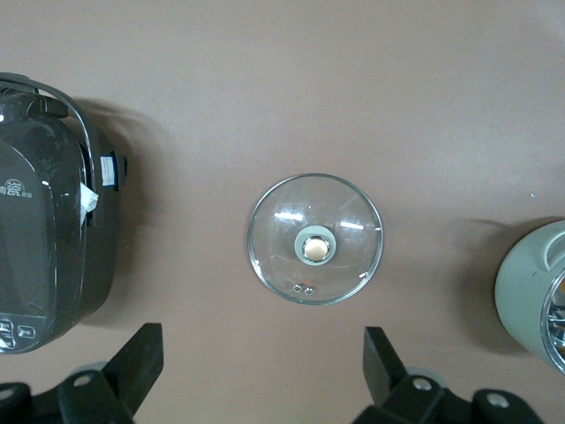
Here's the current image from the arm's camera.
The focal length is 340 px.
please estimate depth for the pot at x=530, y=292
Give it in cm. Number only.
51.4

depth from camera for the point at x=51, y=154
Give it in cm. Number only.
44.8

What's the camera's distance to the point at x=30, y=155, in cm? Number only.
42.8

